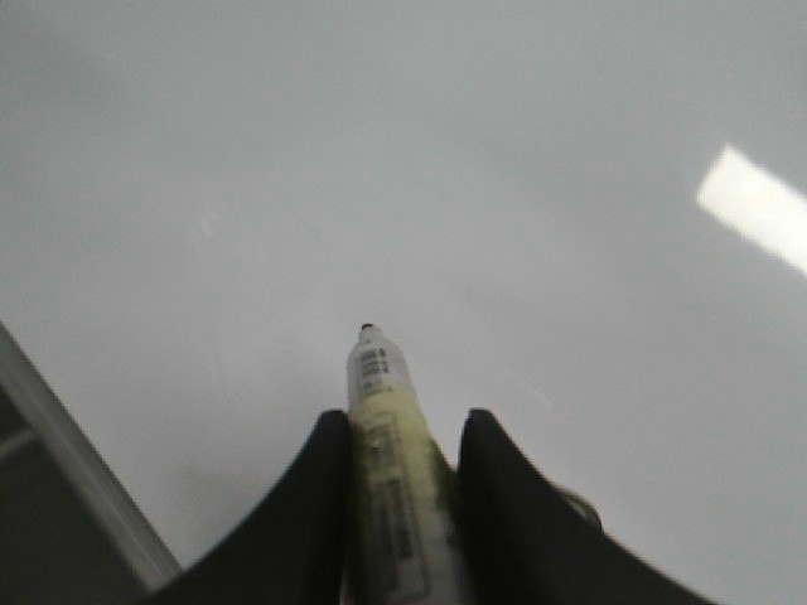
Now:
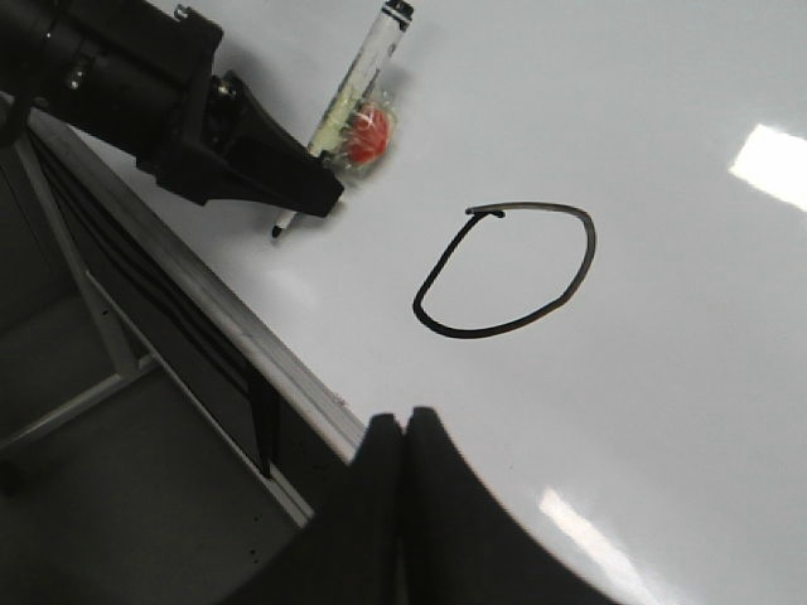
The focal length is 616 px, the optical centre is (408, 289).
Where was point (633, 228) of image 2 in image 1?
[625, 477]
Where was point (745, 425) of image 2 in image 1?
out of view
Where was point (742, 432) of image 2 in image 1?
out of view
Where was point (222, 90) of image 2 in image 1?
moved
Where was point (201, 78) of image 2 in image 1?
moved
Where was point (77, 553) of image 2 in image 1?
out of view
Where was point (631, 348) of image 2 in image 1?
out of view
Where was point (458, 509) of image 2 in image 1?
on the gripper
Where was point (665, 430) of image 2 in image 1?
out of view
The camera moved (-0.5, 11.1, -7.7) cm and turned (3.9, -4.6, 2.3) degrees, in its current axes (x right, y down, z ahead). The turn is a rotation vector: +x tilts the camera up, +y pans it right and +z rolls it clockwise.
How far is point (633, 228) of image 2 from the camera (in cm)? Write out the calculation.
Same point in image 1: (625, 477)
Lens distortion: small
Without the rotation = (625, 477) rotated by (-3.9, 4.6, -2.3) degrees = (697, 521)
Disparity in y = 521 - 228 = 293 px
Pixels from centre = 521 - 289 = 232 px
Depth = (focal length * move down - pixels from centre * move ahead) / disparity = (616 * 11.1 - 232 * (-7.7)) / 293 = (6837.6 - (-1786.4)) / 293 = 8624 / 293 = 29.4 cm
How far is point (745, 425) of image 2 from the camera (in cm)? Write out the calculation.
Same point in image 1: out of view, so can't triangulate
Estimated depth ~ 26.7 cm
